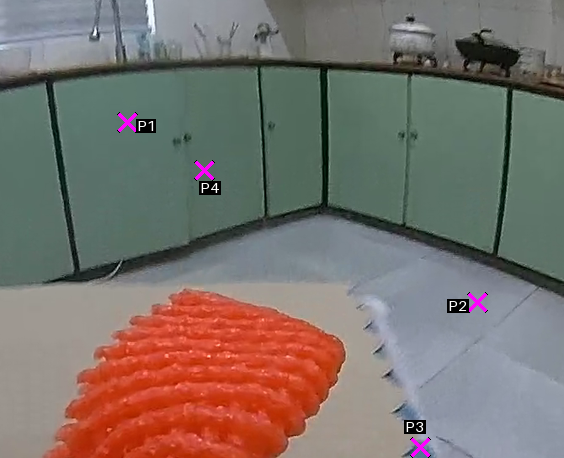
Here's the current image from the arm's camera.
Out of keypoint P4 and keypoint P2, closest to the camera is keypoint P2.
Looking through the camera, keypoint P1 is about 178 cm away.
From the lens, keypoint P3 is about 27 cm away.
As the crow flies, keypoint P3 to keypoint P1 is 170 cm.
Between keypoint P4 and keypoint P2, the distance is 115 cm.
